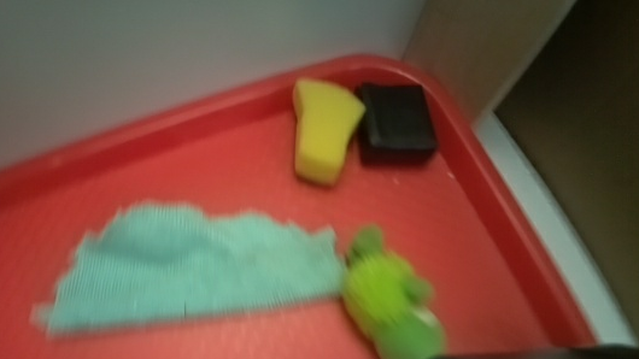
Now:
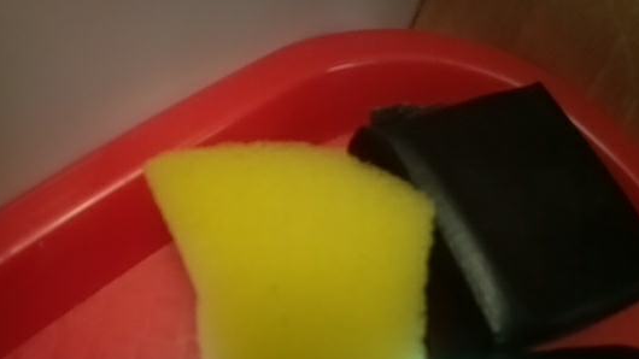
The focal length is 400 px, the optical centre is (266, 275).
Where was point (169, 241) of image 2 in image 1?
[293, 111]
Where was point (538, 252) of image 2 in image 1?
[393, 128]
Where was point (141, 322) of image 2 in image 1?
[279, 130]
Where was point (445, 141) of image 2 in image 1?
[380, 95]
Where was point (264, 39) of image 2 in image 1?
[341, 54]
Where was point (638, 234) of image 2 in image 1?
[430, 132]
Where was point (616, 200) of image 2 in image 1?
[428, 122]
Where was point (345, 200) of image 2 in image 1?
[345, 102]
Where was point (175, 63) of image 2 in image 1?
[311, 56]
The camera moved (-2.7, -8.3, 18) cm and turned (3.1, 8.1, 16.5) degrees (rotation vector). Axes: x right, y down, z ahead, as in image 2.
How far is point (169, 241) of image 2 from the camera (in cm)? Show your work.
In image 1: (293, 111)
Lens distortion: small
Corrected for the turn = (293, 111) rotated by (-3.1, -8.1, -16.5) degrees = (193, 141)
Disparity in y = 141 - 241 = -100 px
Pixels from centre = 141 - 275 = -134 px
Depth = (focal length * move down - pixels from centre * move ahead) / disparity = (400 * (-8.3) - (-134) * 18) / (-100) = (-3320 - (-2412)) / (-100) = -908 / (-100) = 9.1 cm
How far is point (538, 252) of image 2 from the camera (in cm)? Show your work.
In image 1: (393, 128)
Lens distortion: too large to triangulate
Estimated depth: about 6.1 cm
